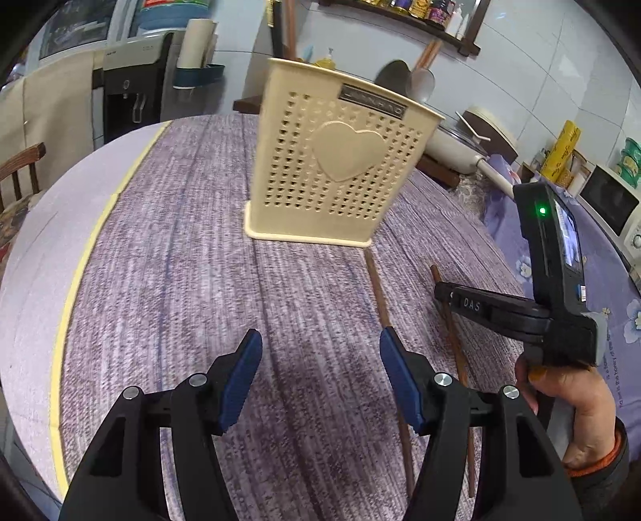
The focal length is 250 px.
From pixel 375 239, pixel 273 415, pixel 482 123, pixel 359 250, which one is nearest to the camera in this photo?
pixel 273 415

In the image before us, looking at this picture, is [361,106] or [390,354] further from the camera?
[361,106]

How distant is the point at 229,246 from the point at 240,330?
3.15 inches

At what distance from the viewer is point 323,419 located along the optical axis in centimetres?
12.8

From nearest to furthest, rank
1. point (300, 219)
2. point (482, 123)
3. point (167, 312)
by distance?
point (167, 312) < point (300, 219) < point (482, 123)

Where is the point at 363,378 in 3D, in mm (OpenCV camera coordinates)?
(29, 74, 154)

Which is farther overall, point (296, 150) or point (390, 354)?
point (296, 150)

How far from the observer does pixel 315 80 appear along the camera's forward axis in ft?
0.39

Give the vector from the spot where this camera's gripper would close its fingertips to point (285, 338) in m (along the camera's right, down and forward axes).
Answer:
(-0.024, 0.012, 0.028)

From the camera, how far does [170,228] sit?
0.631 feet

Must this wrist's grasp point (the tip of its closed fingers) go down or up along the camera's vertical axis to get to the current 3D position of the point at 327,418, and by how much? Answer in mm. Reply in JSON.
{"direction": "down", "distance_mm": 55}

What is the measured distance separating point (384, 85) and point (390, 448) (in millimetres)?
281

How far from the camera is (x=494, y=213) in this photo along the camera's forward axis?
2.030 ft

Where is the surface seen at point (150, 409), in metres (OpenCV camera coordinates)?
(-0.056, 0.046, 0.056)

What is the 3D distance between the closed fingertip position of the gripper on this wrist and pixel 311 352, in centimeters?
3.4

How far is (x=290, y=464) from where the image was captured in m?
0.10

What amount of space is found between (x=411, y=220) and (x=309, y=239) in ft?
0.58

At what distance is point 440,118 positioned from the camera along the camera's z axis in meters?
0.15

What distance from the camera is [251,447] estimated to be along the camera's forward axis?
4.13 inches

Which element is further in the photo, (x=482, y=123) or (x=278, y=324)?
(x=482, y=123)

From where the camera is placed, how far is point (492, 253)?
0.36 m

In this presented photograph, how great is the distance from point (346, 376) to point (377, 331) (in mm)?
48

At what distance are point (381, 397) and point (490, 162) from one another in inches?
33.19

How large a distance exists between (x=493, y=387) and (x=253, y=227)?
272 millimetres

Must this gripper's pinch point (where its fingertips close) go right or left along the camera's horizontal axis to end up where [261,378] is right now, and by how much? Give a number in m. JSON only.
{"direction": "left", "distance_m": 0.036}

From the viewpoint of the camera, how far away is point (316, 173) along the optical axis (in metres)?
0.18

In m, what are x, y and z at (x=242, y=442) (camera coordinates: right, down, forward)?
(-0.043, 0.095, 0.105)
